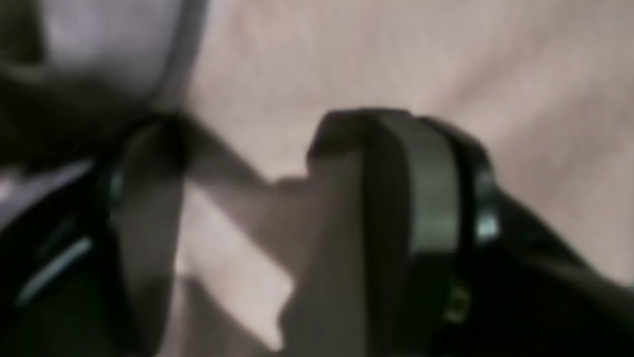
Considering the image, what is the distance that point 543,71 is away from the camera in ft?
0.420

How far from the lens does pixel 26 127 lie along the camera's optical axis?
10.4 centimetres

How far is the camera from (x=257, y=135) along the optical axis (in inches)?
4.58

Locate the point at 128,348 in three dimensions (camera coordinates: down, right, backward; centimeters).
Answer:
(2.9, -3.2, -9.4)

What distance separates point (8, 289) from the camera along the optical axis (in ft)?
0.223

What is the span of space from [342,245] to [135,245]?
0.043m

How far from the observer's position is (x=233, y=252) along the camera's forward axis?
0.382ft

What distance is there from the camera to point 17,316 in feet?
0.220

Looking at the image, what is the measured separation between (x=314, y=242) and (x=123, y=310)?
1.65 inches

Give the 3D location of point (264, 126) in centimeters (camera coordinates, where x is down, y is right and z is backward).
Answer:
(-1.0, -1.1, -11.6)

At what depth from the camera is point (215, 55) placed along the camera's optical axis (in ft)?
0.372

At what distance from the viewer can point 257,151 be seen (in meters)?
0.117

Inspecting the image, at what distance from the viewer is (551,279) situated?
7.2 cm

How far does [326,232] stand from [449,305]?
35 mm

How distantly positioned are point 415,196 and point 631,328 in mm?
33

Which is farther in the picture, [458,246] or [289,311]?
[289,311]

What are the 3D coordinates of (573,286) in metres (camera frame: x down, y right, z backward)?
(0.013, 0.030, -0.069)

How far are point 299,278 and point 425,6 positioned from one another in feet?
0.205
